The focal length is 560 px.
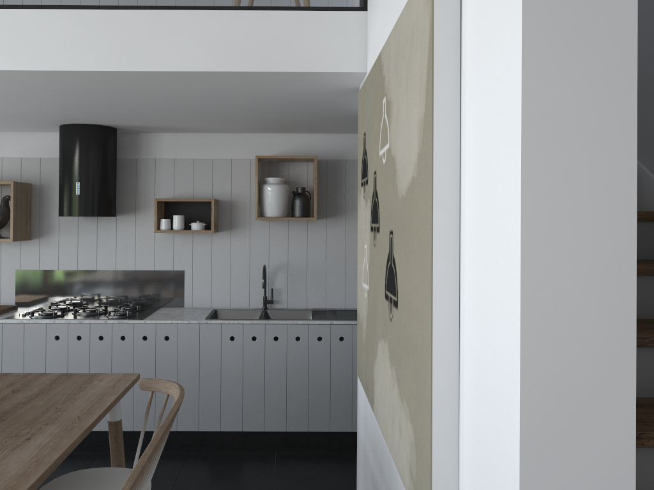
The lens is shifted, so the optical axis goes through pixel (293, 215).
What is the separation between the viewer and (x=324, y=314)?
13.8ft

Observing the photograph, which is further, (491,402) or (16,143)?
(16,143)

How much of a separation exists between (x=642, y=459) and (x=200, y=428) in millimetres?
3070

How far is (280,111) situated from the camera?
3.62 m

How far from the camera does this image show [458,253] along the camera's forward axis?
3.79 ft

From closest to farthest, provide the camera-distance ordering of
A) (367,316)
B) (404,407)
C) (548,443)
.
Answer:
(548,443)
(404,407)
(367,316)

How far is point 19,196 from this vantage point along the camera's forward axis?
14.1 ft

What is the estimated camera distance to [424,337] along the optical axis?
1.21 metres

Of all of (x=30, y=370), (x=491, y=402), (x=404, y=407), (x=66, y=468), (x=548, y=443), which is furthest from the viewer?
(x=30, y=370)

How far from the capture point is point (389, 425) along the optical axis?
164 cm

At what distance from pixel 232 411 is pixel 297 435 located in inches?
19.1

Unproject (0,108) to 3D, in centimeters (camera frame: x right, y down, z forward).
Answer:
(-185, -67, 355)

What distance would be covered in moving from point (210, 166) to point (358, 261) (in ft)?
7.82

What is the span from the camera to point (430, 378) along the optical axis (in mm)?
1159

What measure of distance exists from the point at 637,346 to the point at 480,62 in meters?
1.16

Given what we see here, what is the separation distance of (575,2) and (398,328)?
2.99 feet

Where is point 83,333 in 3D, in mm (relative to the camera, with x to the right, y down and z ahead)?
(-1469, 828, 3935)

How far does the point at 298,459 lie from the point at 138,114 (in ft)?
8.30

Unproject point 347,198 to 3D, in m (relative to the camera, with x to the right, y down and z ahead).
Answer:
(0.43, -0.13, 4.52)

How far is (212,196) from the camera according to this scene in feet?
14.8

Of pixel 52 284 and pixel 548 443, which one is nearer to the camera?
pixel 548 443

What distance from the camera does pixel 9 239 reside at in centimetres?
421

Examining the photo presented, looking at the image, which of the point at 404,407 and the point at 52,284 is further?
the point at 52,284
